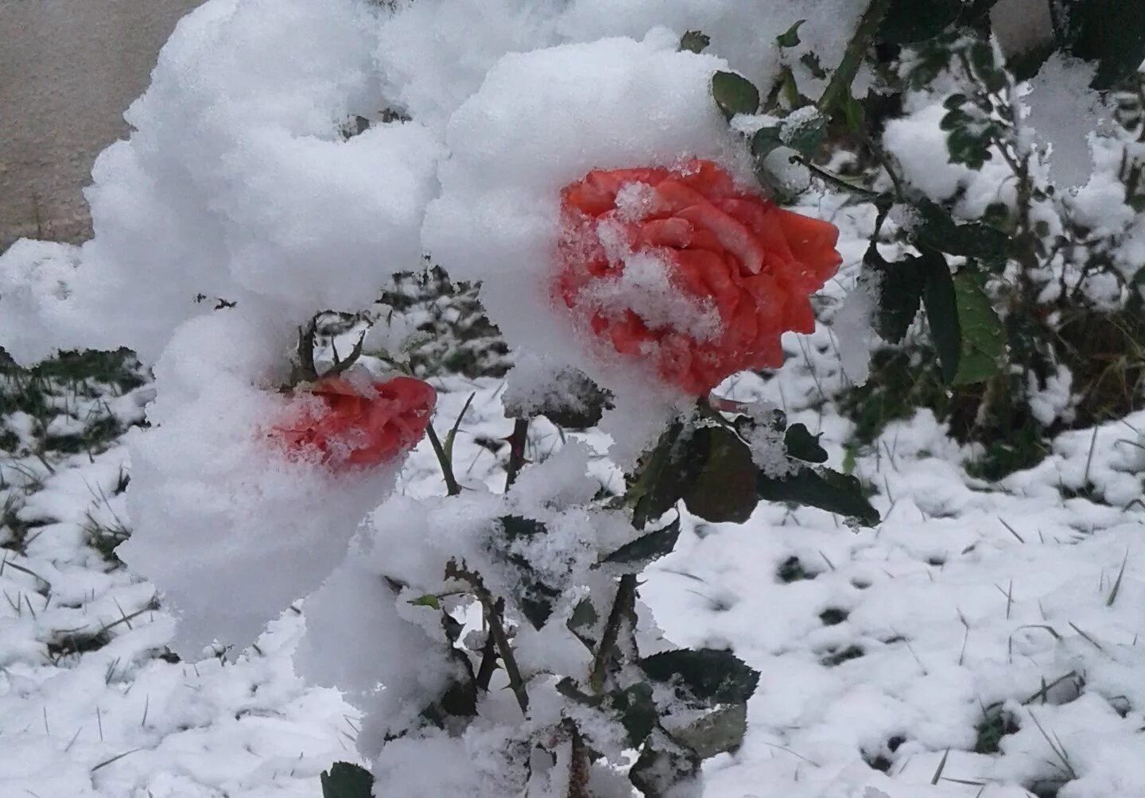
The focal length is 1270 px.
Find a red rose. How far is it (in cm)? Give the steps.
Location: (688, 270)
Opposite edges: (562, 238), (807, 300)
Apparent span = √((807 - 562)² + (300 - 238)²) = 253 px
Real span ≈ 7.0 cm
Distance from the camera = focal length × real span / apparent span = 1270 × 7.0 / 253 = 35.1 cm
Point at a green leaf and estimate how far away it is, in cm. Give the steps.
Location: (941, 311)
Opposite edges: (929, 247), (952, 381)
Apparent span = √((952 - 929)² + (381 - 247)²) = 136 px
Real span ≈ 4.5 cm
Distance from the camera = focal length × real span / apparent span = 1270 × 4.5 / 136 = 42.0 cm
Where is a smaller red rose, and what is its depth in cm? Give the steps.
Location: (356, 420)
Opposite edges: (269, 434), (432, 410)
Apparent span = √((432 - 269)² + (434 - 410)²) = 165 px
Real span ≈ 5.4 cm
Distance from the camera = focal length × real span / apparent span = 1270 × 5.4 / 165 = 41.6 cm
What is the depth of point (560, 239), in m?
0.37
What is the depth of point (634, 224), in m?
0.35
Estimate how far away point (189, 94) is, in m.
0.43
